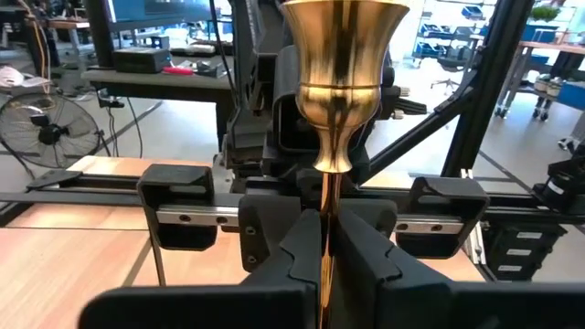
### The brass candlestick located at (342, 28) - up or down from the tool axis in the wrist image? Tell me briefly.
The answer is up.

